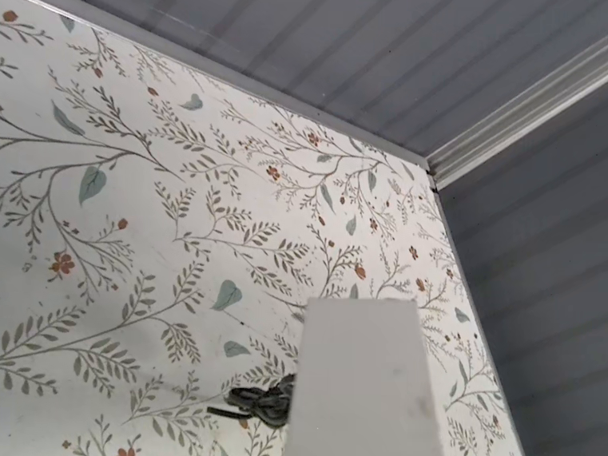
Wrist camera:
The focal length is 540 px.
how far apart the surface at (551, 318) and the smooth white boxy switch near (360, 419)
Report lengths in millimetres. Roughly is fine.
around 690 mm
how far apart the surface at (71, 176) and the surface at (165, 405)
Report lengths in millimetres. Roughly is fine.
around 151 mm
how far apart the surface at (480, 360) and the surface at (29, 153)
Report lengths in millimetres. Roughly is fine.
around 513 mm
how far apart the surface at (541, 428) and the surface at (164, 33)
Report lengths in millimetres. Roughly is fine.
around 623 mm
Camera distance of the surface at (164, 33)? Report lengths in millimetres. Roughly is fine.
around 517 mm
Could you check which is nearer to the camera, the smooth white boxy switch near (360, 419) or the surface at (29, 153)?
the smooth white boxy switch near (360, 419)
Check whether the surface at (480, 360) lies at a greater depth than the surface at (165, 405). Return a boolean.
true
